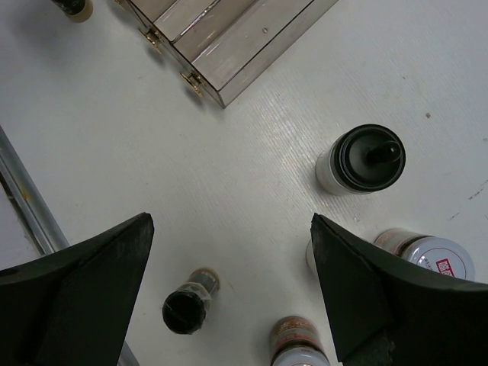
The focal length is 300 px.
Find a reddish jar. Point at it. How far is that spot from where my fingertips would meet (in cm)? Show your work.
Where the fingertips would meet: at (231, 220), depth ≈ 14.9 cm
Reddish jar: at (296, 344), depth ≈ 29.3 cm
Ahead = object depth - fingertip depth = 29.3 - 14.9 = 14.4 cm
Right of the fingertips ≈ 5.8 cm
Down from the fingertips ≈ 13.8 cm
Total distance = √(ahead² + right² + down²) = √(14.4² + 5.8² + 13.8²) = 20.8 cm
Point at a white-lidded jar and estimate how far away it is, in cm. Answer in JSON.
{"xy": [423, 252], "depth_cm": 27.1}
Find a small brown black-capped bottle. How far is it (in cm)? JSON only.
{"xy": [188, 306], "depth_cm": 27.5}
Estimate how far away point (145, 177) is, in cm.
39.4
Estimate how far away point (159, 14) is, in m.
0.404
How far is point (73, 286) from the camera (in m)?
0.082
